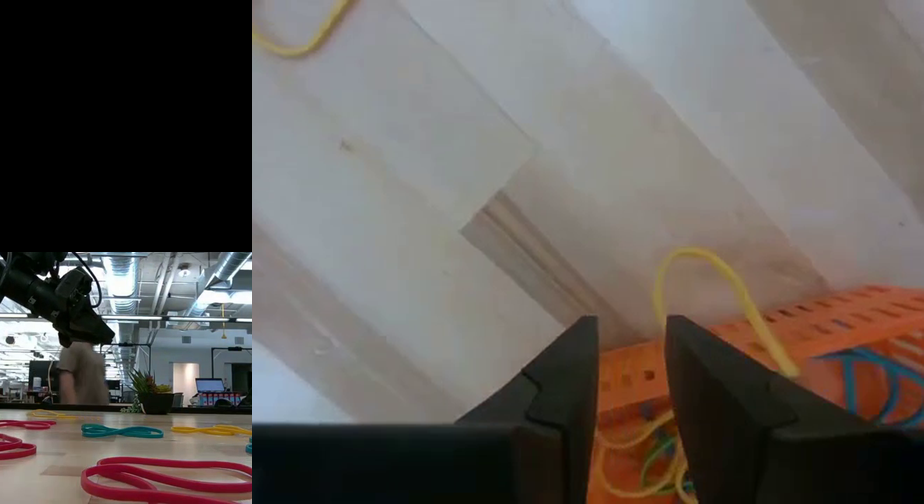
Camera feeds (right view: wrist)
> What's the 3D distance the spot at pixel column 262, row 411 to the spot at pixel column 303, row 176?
Close to 3.9 inches.
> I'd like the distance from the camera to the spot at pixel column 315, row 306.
It's 7.0 inches away.
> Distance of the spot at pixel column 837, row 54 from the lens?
Looks like 6.4 inches.
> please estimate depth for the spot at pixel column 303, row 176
Depth: 6.6 inches.
